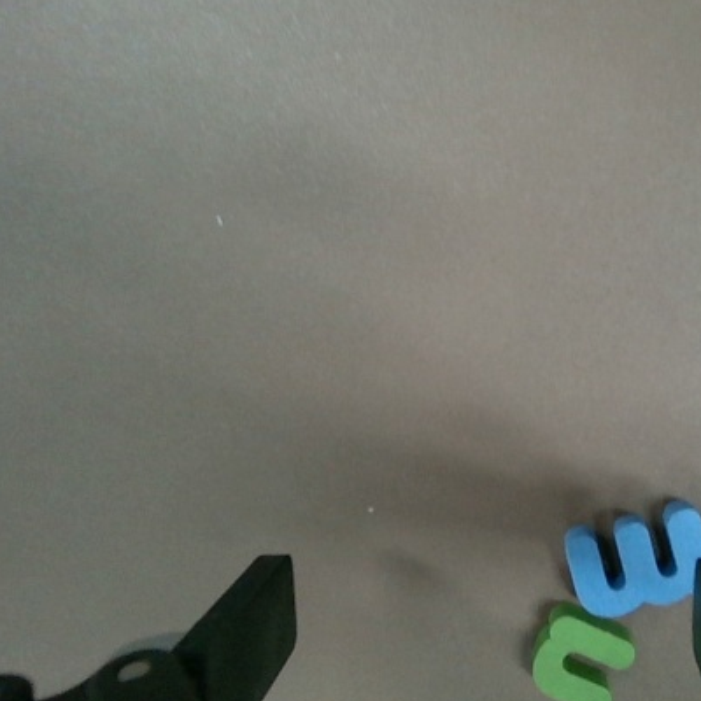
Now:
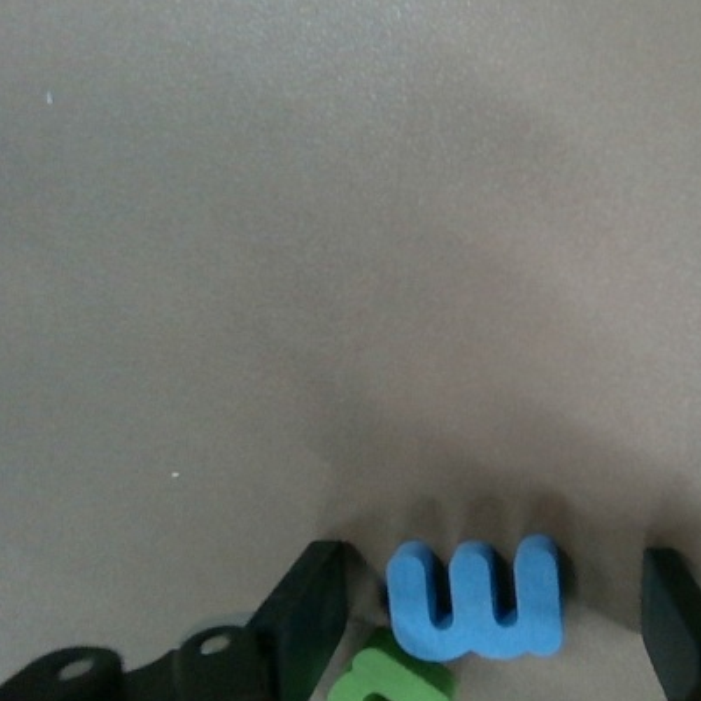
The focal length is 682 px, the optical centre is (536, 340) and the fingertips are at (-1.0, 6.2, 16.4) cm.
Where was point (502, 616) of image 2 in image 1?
[665, 569]
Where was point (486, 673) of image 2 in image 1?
[659, 618]
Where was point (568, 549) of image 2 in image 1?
out of view
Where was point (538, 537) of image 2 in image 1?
[679, 501]
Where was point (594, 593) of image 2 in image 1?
out of view
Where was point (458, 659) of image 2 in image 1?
[635, 611]
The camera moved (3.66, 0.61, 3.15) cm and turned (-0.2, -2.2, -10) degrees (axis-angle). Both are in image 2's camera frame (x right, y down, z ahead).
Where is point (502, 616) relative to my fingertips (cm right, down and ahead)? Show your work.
Match in image 1: (665, 569)
Lens distortion: small
With the camera's turn undone = (665, 569) rotated by (0.2, 2.2, 10) degrees = (650, 589)
Shift in x = 650 - 502 = 148 px
Pixels from centre = 650 - 536 = 114 px
Depth = (focal length × move right - pixels from centre × move ahead) / shift = (682 × 3.66 - 114 × 3.15) / 148 = (2496.12 - 359.1) / 148 = 2137.02 / 148 = 14.4 cm
Right of the camera = (x - centre x) × depth / focal length = (502 - 536) × 14.4 / 682 = -0.7 cm
Down from the camera = (y - centre y) × depth / focal length = (616 - 340) × 14.4 / 682 = 5.8 cm
From the fingertips = (right, down, depth) - fingertips = (-0.7, 5.8, 14.4) - (-1.0, 6.2, 16.4) = (0.3, -0.4, -2.0) cm
Is that point where the fingertips would close? yes
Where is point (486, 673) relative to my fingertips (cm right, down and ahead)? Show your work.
Match in image 1: (659, 618)
Lens distortion: small
With the camera's turn undone = (659, 618) rotated by (0.2, 2.2, 10) degrees = (636, 636)
Shift in x = 636 - 486 = 150 px
Pixels from centre = 636 - 536 = 100 px
Depth = (focal length × move right - pixels from centre × move ahead) / shift = (682 × 3.66 - 100 × 3.15) / 150 = (2496.12 - 315) / 150 = 2181.12 / 150 = 14.5 cm
Right of the camera = (x - centre x) × depth / focal length = (486 - 536) × 14.5 / 682 = -1.1 cm
Down from the camera = (y - centre y) × depth / focal length = (673 - 340) × 14.5 / 682 = 7.1 cm
From the fingertips = (right, down, depth) - fingertips = (-1.1, 7.1, 14.5) - (-1.0, 6.2, 16.4) = (-0.1, 0.9, -1.9) cm
Is that point where the fingertips would close? yes
